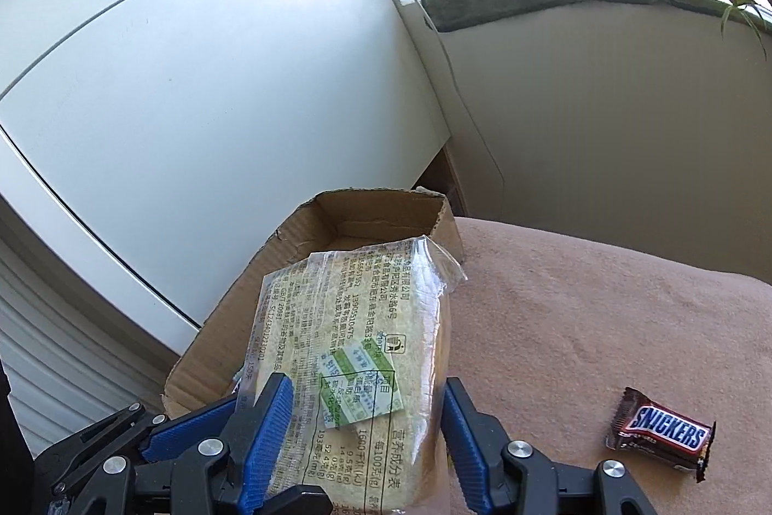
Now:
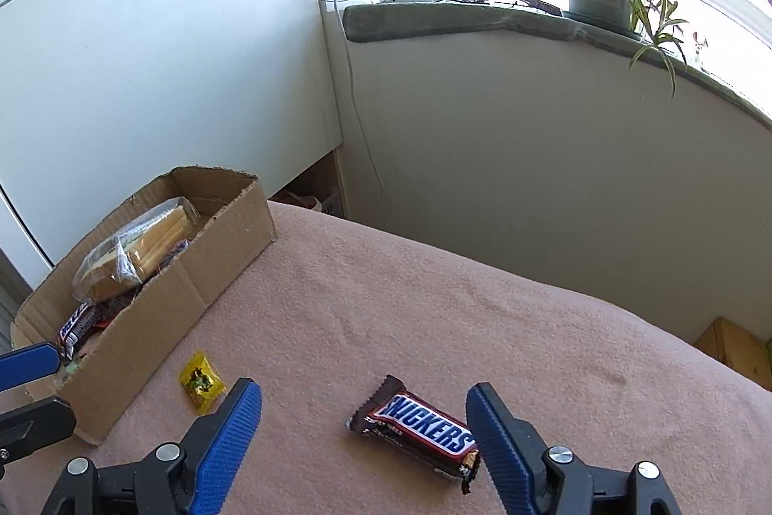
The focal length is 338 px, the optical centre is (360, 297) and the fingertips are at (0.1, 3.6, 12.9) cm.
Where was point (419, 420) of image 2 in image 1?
[667, 426]
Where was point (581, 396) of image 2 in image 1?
[759, 377]
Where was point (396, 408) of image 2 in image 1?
[648, 419]
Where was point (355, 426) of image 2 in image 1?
[609, 442]
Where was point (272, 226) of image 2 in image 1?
[460, 244]
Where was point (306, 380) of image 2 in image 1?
[553, 407]
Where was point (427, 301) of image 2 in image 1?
[636, 306]
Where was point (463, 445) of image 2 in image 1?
[698, 441]
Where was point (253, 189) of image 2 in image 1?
[446, 210]
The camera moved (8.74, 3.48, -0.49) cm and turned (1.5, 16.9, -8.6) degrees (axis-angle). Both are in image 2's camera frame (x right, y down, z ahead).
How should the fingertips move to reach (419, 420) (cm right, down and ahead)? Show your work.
Same point in image 1: (667, 426)
Lens distortion: too large to triangulate
Estimated depth ≈ 16.5 cm
Right of the camera ≈ 3.1 cm
Down from the camera ≈ 6.4 cm
Offset = (right, down, depth) - fingertips = (3.1, 6.4, 16.5) - (0.1, 3.6, 12.9) = (3.0, 2.8, 3.6) cm
Would the fingertips close on that exact spot? no
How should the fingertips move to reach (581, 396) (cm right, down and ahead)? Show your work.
Same point in image 1: (759, 377)
Lens distortion: too large to triangulate
Estimated depth ≈ 17.2 cm
Right of the camera ≈ 13.9 cm
Down from the camera ≈ 6.2 cm
Offset = (right, down, depth) - fingertips = (13.9, 6.2, 17.2) - (0.1, 3.6, 12.9) = (13.8, 2.6, 4.3) cm
Would the fingertips close on that exact spot? no
